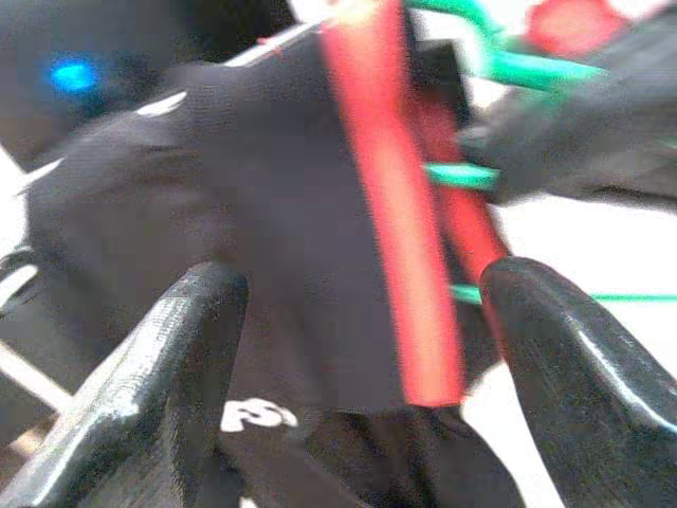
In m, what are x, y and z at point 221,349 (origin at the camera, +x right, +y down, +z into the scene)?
(-0.023, 0.018, 0.083)

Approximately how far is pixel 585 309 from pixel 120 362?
0.074 metres

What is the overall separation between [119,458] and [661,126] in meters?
0.135

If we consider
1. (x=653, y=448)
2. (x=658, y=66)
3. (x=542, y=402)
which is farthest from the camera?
(x=658, y=66)

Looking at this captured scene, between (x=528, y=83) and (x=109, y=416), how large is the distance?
0.417 feet

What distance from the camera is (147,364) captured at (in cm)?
6.1

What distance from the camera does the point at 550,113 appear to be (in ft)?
0.391

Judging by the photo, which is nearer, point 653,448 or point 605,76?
point 653,448

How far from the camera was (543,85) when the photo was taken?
119 mm

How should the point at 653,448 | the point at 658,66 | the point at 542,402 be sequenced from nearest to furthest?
the point at 653,448 < the point at 542,402 < the point at 658,66

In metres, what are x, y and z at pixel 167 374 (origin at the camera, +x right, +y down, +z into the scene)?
(-0.025, 0.017, 0.061)

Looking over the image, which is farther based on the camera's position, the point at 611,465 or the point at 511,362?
the point at 511,362

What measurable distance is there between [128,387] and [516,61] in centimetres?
12.3

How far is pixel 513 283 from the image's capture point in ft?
0.291

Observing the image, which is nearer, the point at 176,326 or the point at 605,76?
the point at 176,326

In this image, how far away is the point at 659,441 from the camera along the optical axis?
5.3 cm

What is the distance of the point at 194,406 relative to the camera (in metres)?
0.069

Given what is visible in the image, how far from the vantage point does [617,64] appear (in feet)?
0.366

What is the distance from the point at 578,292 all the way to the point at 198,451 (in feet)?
0.237

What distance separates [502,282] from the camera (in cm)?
9.3

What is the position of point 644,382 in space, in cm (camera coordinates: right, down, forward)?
(4.1, 1.7, 5.8)

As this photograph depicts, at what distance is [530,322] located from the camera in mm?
81
